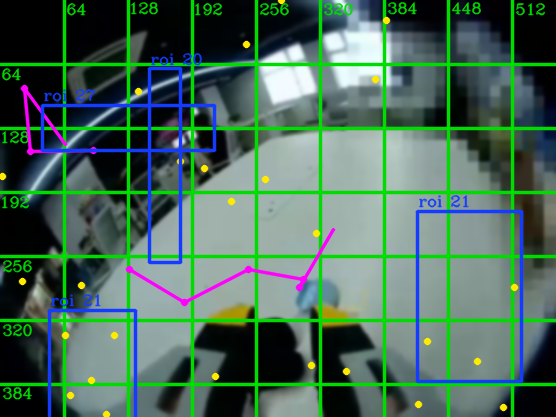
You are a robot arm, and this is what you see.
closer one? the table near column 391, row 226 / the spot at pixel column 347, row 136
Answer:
The table near column 391, row 226
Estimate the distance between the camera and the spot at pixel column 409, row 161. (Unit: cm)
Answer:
44 centimetres
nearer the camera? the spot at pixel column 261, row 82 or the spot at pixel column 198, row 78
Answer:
The spot at pixel column 198, row 78
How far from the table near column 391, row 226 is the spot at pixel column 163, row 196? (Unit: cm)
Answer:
254 centimetres
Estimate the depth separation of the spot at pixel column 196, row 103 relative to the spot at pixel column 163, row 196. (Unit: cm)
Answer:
271 centimetres
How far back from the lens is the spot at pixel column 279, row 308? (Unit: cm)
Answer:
26 centimetres
